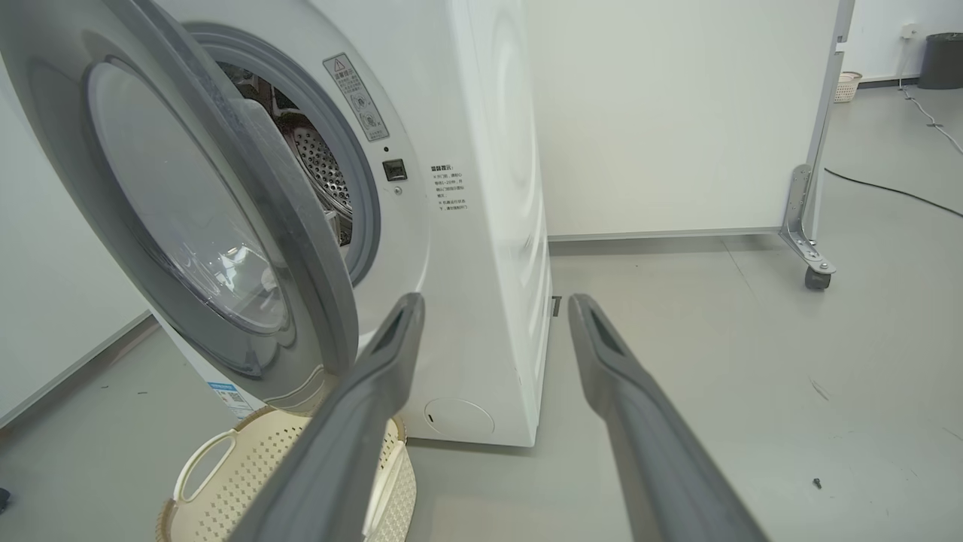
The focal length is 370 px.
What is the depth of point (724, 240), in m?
1.023
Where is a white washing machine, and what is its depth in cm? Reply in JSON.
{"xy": [386, 83], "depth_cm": 31.8}
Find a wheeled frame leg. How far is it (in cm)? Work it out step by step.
Position in the image: (821, 269)
Edge pixels: (791, 182), (816, 289)
Size in the image = √((816 − 791)² + (289 − 182)²) = 110 px
Physical size ≈ 24.5 cm
Depth = focal length × physical size / size in the image = 370 × 24.5 / 110 = 82.4 cm
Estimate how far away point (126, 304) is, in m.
1.072
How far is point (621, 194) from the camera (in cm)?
91.1
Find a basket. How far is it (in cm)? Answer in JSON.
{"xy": [198, 516], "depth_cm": 46.5}
